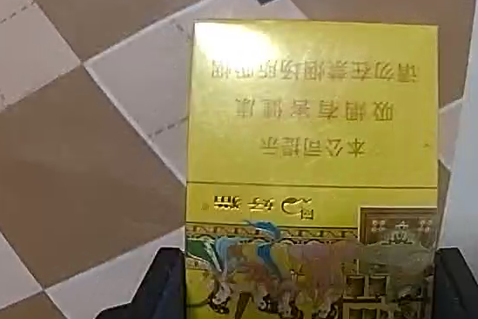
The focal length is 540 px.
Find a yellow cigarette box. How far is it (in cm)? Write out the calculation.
Location: (313, 122)
Opposite edges: (185, 234), (436, 240)
Apparent span = sqrt((436 - 185)**2 + (240 - 234)**2) = 251 px
Physical span ~ 5.3 cm
Depth = focal length * physical span / apparent span = 540 * 5.3 / 251 = 11.4 cm
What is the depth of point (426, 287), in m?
0.109
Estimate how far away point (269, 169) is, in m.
0.110
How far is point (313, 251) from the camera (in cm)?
10.9
